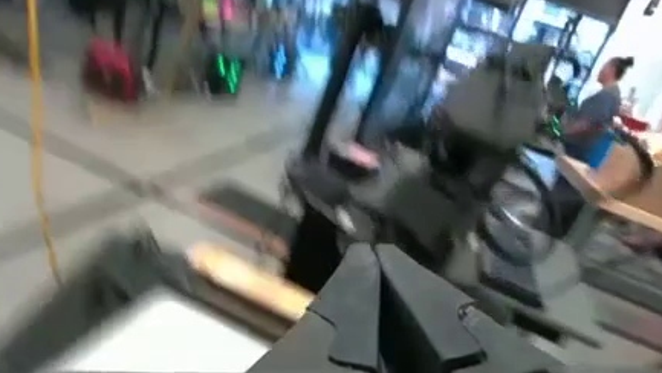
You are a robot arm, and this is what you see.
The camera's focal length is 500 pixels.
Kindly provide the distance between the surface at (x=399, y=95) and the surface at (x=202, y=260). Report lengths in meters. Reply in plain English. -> approx 0.64 m
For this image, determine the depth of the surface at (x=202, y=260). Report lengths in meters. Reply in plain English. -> Estimated at 0.92 m.
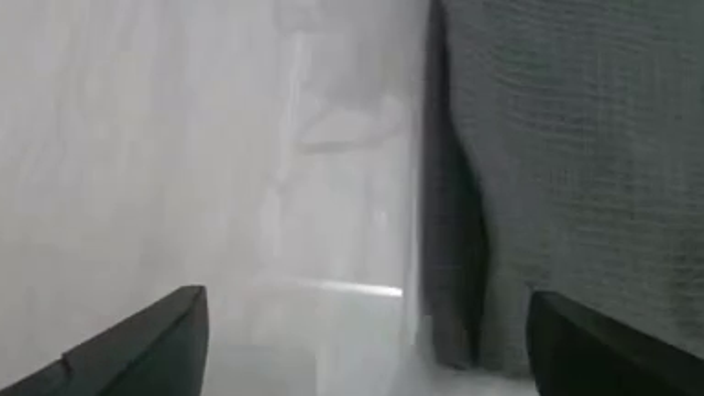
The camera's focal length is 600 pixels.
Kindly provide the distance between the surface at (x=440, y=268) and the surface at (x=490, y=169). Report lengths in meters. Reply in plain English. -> approx 0.03 m
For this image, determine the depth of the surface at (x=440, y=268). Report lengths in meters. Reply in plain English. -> Estimated at 0.15 m.
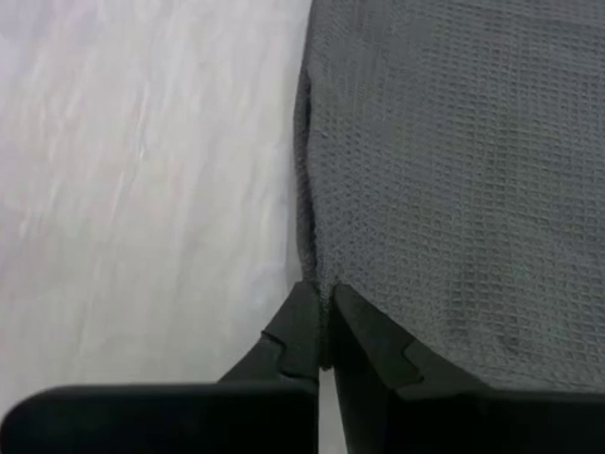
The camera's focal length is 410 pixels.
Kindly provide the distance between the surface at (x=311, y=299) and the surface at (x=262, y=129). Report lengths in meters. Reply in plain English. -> approx 0.09 m
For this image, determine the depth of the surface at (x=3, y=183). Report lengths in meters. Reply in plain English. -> Estimated at 0.15 m.
